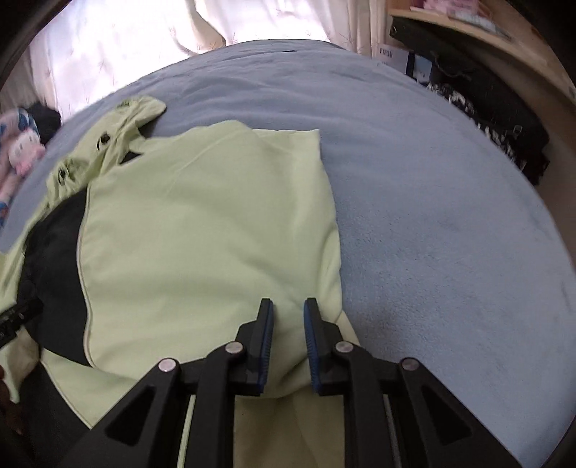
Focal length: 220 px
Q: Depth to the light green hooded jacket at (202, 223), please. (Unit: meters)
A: Approx. 0.140 meters
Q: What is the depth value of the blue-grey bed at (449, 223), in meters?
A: Approx. 0.142 meters
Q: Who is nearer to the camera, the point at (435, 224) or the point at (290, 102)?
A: The point at (435, 224)
